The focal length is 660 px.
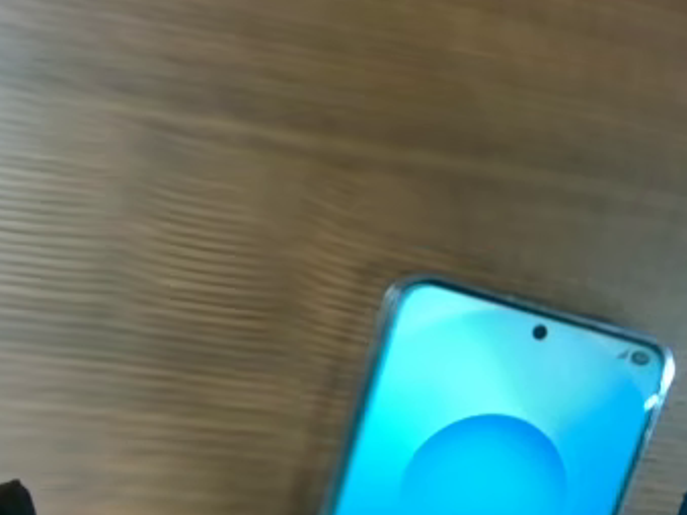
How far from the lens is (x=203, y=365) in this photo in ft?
0.473

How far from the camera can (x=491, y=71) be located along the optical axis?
0.146 m

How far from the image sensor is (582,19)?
0.482ft

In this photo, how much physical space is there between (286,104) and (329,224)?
1.05 inches

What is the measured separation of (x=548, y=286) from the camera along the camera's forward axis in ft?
0.501

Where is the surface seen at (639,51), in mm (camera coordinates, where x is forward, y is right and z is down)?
(150, 68, -47)

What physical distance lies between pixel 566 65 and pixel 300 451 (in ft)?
0.347

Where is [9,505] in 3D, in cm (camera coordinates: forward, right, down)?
(8.8, -4.5, 3.3)

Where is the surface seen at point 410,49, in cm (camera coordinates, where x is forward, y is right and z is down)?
(14.3, 1.5, -4.4)

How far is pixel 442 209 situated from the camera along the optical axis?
0.147m

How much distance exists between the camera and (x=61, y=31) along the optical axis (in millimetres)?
133

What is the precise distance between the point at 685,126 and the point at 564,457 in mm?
83

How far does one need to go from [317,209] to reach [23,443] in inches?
3.16

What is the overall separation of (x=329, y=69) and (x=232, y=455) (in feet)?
0.286

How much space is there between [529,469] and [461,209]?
6.2cm

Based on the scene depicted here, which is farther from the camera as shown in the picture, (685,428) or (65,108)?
(685,428)

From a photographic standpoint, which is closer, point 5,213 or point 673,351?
point 5,213

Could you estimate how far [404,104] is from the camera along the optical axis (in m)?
0.144

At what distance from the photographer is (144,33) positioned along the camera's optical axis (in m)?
0.135

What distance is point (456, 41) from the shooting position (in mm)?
144

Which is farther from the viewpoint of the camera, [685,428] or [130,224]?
[685,428]
